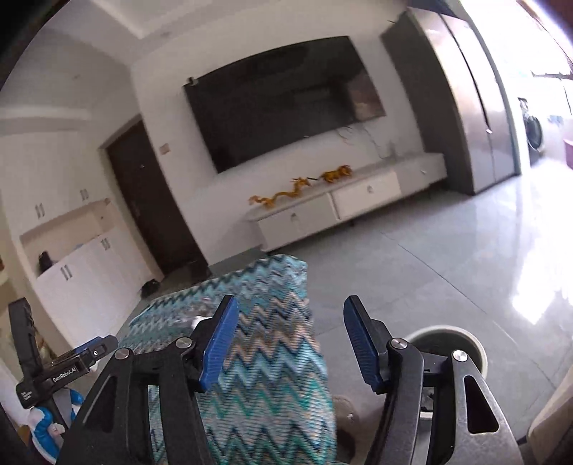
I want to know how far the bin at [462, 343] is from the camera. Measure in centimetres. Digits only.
37
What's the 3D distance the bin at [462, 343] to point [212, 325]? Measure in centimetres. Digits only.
57
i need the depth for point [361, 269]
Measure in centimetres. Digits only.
123
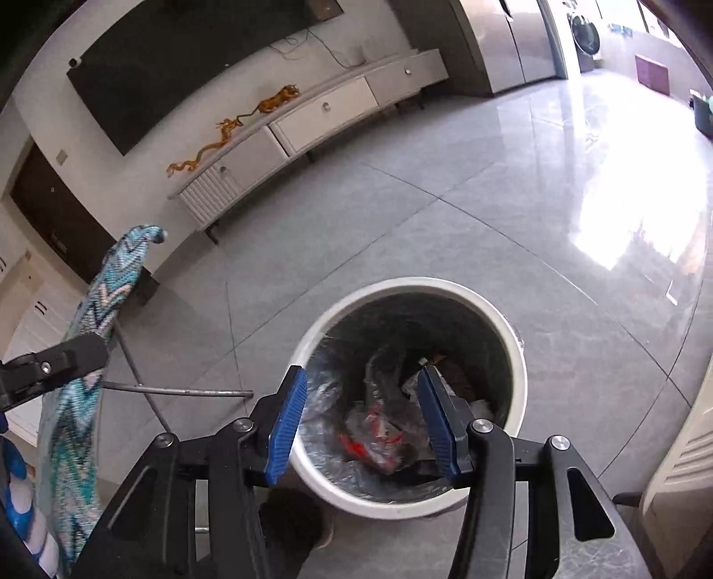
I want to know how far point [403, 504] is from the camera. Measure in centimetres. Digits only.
17
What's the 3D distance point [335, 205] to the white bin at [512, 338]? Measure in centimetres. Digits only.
93
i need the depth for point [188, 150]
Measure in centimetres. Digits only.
118
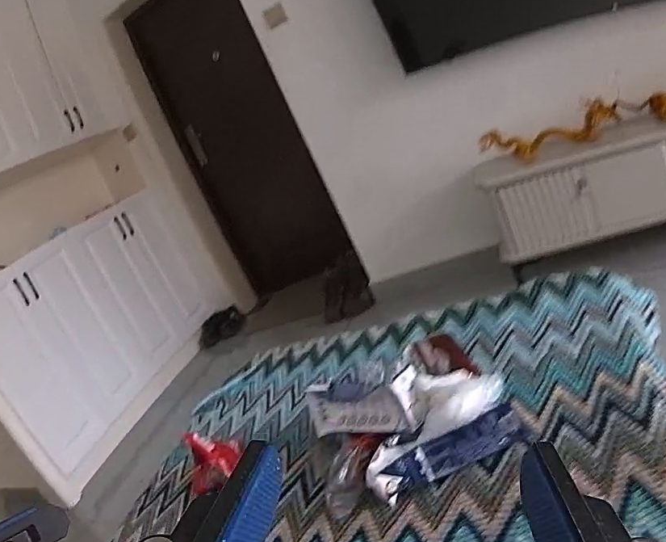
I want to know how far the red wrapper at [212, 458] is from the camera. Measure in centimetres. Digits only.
49
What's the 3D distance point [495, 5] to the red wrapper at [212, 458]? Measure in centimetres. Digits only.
162
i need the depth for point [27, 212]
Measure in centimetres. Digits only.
219
